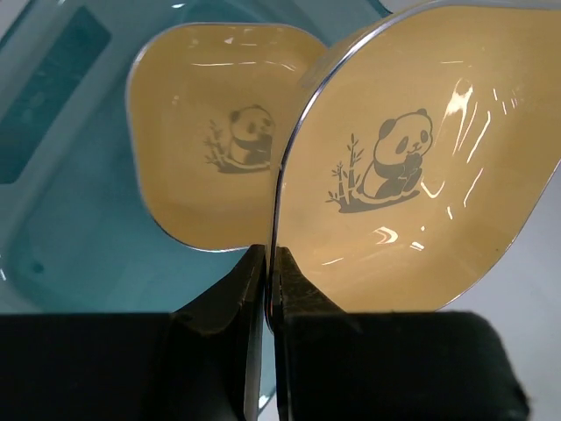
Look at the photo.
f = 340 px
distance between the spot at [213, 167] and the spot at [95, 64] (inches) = 4
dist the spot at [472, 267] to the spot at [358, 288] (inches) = 3
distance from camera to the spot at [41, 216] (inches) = 10
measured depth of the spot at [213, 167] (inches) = 10
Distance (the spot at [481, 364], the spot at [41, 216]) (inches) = 12
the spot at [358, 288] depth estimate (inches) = 8
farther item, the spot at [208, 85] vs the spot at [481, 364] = spot at [208, 85]
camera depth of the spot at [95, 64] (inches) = 9
